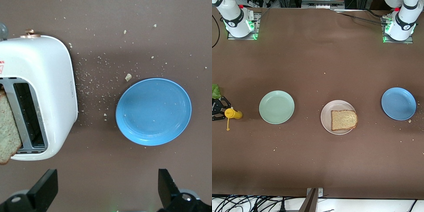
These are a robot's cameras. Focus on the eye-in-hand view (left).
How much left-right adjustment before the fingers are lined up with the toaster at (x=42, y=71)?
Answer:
11.0 centimeters to the left
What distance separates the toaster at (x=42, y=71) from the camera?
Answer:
26.7 centimeters
